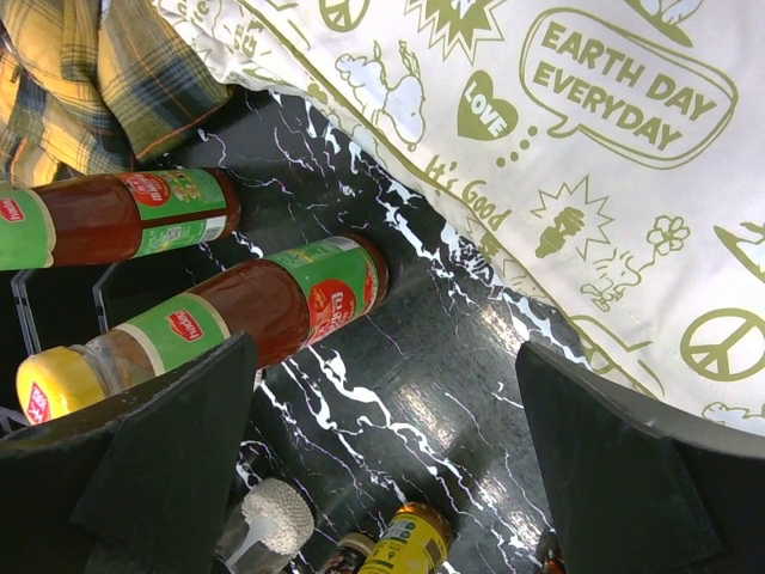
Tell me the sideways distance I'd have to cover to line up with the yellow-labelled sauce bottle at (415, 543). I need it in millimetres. 20 right
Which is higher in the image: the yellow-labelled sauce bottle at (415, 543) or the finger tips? the finger tips
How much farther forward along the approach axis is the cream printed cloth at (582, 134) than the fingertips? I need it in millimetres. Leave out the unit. 82
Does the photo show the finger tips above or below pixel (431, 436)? above
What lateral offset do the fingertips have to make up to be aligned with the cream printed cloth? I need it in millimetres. 78 right
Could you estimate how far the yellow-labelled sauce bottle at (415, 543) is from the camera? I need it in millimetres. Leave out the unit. 299
